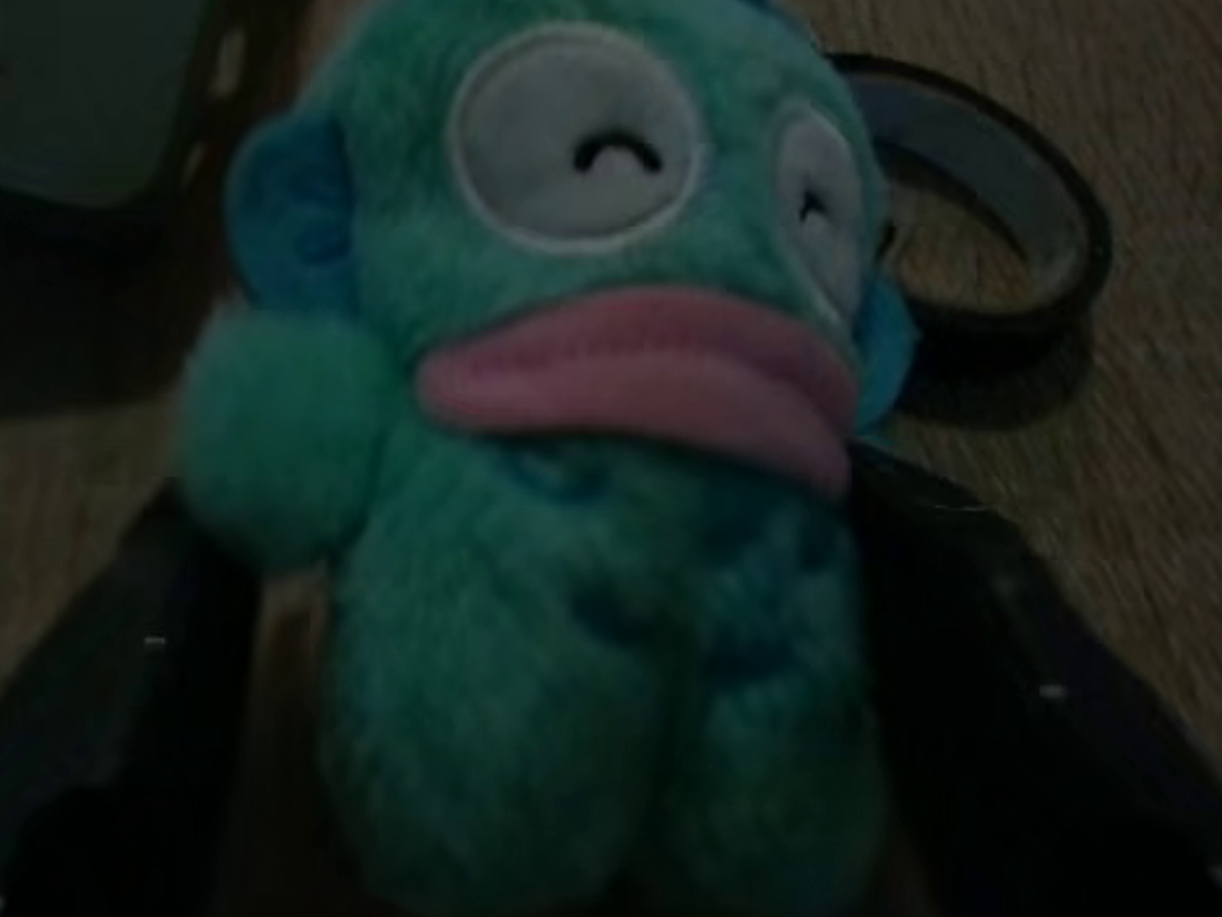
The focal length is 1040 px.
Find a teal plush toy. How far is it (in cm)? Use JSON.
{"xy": [561, 345], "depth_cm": 8.5}
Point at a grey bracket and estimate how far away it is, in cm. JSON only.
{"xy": [11, 24], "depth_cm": 12.6}
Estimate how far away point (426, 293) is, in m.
0.086
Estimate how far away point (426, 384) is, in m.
0.085
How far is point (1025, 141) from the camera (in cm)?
14.5
